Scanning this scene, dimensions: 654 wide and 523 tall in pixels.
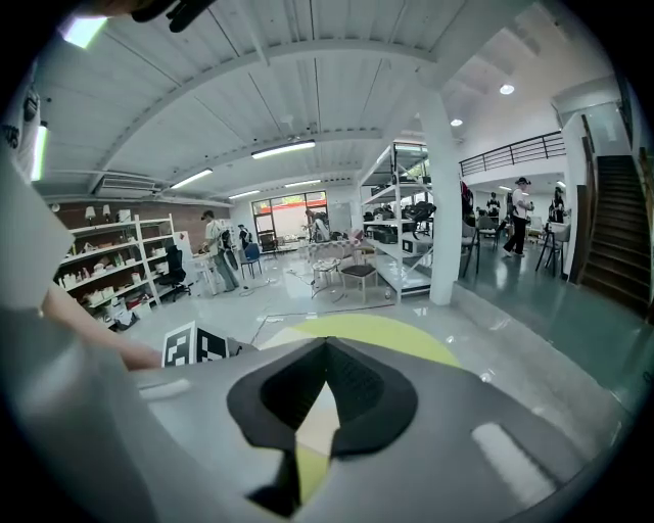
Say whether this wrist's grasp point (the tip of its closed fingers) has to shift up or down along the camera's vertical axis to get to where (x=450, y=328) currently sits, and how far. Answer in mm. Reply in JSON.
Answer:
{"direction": "down", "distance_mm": 611}

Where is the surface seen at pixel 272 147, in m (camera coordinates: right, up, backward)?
(-0.915, 1.851, -2.116)

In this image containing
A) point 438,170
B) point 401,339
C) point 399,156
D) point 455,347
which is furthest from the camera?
point 399,156

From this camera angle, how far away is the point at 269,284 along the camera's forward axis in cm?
270.7

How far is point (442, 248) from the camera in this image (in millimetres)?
1435

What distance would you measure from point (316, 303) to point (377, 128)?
3199mm

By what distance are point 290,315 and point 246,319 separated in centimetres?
59.3

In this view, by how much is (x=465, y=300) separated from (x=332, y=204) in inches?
144.57

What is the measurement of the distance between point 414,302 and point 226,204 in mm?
5011

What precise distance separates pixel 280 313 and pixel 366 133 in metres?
3.345

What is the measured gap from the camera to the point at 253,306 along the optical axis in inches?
80.65

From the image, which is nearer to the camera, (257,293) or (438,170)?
(438,170)

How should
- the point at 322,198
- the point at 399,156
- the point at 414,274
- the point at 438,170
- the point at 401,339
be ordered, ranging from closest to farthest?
1. the point at 401,339
2. the point at 438,170
3. the point at 399,156
4. the point at 414,274
5. the point at 322,198

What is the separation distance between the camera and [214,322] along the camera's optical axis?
1733 millimetres

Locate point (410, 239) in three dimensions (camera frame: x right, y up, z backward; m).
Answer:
(0.936, 0.238, -1.631)

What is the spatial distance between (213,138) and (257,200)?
6.940 feet

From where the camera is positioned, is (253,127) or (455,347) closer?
(455,347)

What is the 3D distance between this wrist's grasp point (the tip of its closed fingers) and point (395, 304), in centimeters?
187.8

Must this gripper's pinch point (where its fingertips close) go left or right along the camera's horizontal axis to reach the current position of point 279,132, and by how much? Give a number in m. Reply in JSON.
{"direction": "left", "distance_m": 0.834}

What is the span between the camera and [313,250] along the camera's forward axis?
2306mm

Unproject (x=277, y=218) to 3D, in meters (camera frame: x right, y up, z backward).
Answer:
(-1.378, 1.150, -3.990)

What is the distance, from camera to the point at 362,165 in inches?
148.96

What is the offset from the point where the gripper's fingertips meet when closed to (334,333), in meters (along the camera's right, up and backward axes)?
(0.028, -0.188, -0.373)

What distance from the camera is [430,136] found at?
120.8cm

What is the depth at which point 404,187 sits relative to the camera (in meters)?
1.547

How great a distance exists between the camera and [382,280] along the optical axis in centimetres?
234.3
